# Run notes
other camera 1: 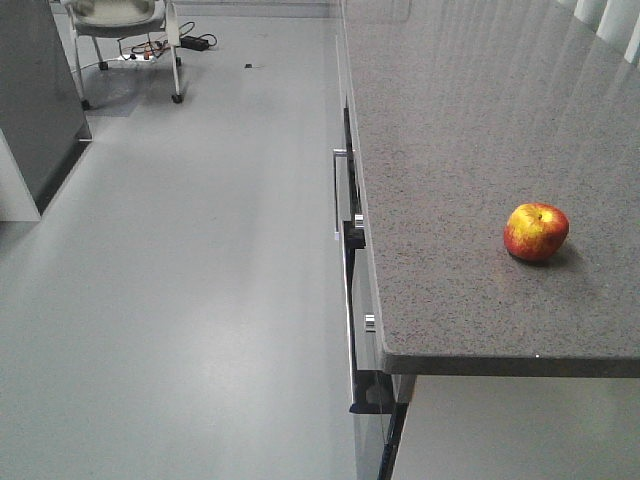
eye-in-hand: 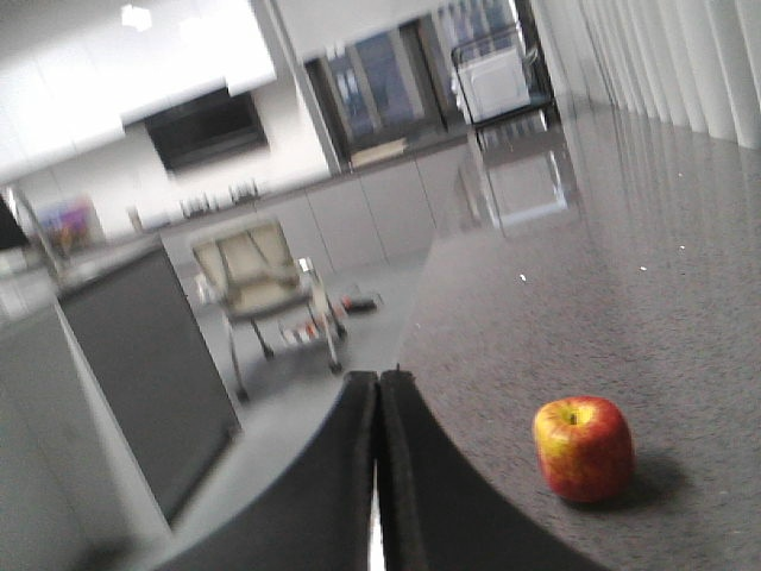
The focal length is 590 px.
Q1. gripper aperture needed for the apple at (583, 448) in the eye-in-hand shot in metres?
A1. Around 0.064 m across.

